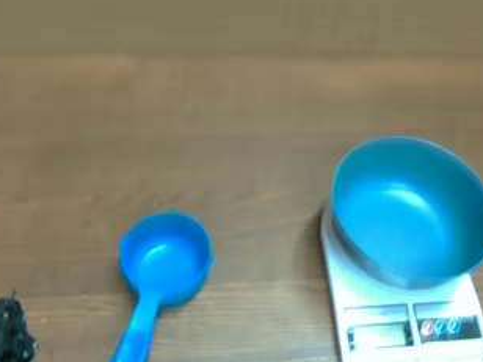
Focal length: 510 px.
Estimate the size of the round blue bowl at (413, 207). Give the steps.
Real size ≈ 16.2 cm
Edge pixels: (375, 138), (446, 280)
Apparent size = √((446 − 375)² + (280 − 138)²) = 159 px
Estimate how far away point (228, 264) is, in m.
0.552
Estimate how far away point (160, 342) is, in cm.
49.0
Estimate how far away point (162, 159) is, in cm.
63.2
